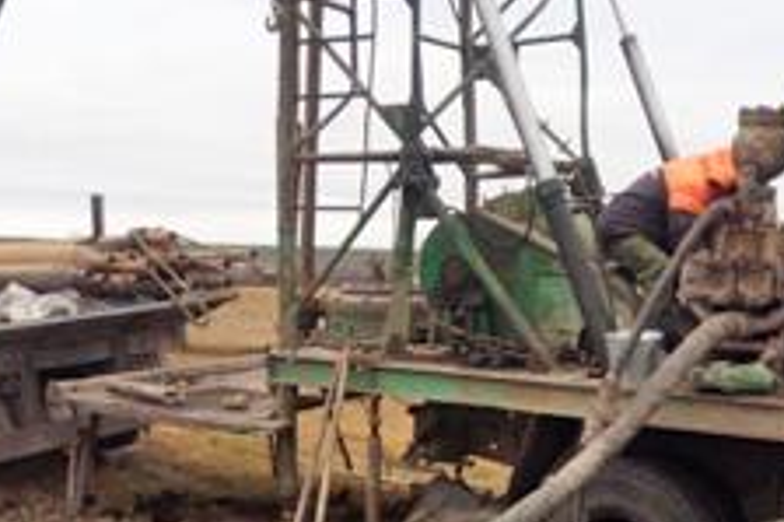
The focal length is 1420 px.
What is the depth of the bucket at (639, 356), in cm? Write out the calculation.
Edge pixels: (606, 352), (664, 352)
Real span ≈ 26.3 cm
Apparent span = 664 - 606 = 58 px
Distance = focal length · real span / apparent span = 1420 · 26.3 / 58 = 643.9 cm
